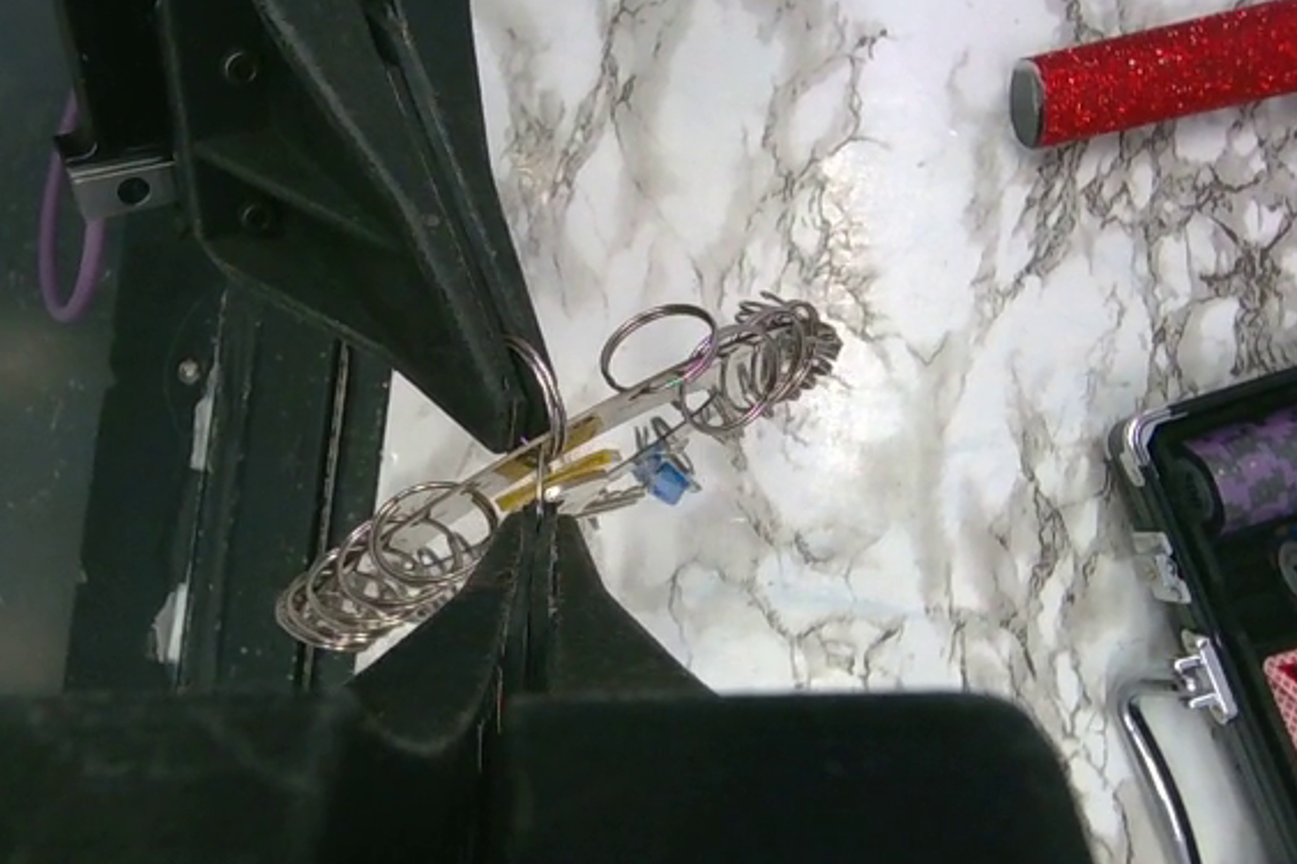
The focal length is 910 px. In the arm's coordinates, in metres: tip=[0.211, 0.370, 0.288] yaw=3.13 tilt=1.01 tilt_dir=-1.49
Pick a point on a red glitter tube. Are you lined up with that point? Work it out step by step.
Red glitter tube: pixel (1242, 56)
Spot straight below the gripper: (651, 531)
Error right in the picture ≈ 0.247 m
Error up in the picture ≈ 0.189 m
Picture right, in the arm's axes = (cos(yaw), sin(yaw)) = (cos(3.13), sin(3.13)) = (-1.000, 0.012)
Picture up, in the arm's axes = (-sin(yaw), cos(yaw)) = (-0.012, -1.000)
Move = error right × picture right + error up × picture up = 0.247 × (-1.000, 0.012) + 0.189 × (-0.012, -1.000) = (-0.249, -0.186) m
New position = tip + move = (0.211, 0.370) + (-0.249, -0.186) = (-0.038, 0.184) m
Distance to move = √((-0.249)² + (-0.186)²) = 0.311 m
Lined up (within 0.02 m)? 0.311 ≥ 0.02, so no
